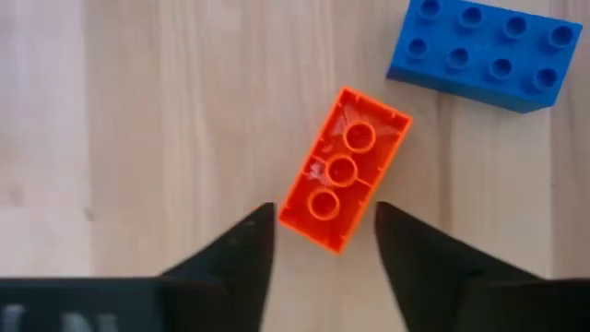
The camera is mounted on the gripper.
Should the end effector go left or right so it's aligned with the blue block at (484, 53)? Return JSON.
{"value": "right"}
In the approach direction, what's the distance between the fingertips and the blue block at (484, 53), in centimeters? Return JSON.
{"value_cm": 2.9}
